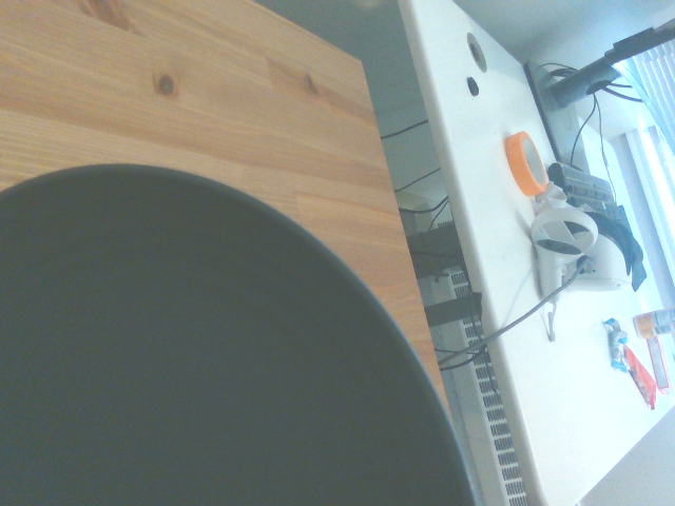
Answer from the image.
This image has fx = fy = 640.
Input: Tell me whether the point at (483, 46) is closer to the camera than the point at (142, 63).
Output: No
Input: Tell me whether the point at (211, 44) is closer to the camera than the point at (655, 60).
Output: Yes
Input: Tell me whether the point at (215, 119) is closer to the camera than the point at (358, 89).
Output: Yes
